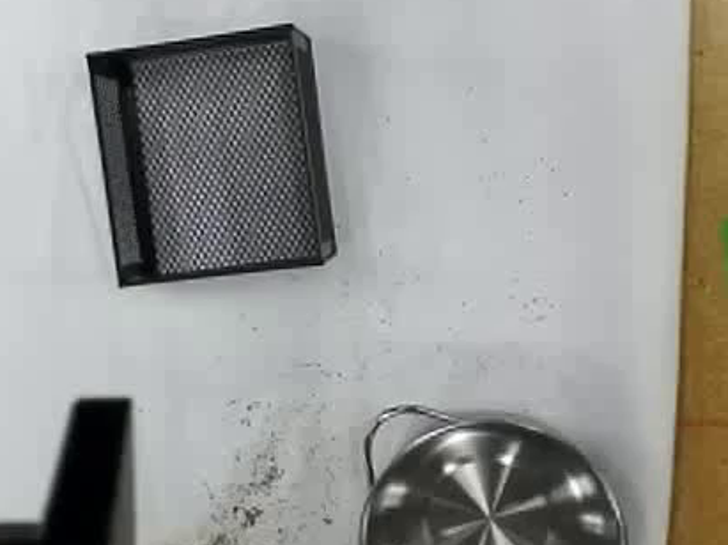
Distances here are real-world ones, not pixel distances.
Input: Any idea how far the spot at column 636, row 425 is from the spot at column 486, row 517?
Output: 0.087 metres
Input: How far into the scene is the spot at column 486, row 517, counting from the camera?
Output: 0.631 metres
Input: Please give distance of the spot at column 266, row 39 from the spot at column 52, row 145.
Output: 0.129 metres
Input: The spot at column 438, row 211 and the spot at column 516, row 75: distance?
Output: 0.075 metres
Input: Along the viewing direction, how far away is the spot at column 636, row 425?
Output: 0.647 metres
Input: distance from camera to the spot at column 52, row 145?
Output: 0.655 metres
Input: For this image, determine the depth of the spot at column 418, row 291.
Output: 0.649 metres
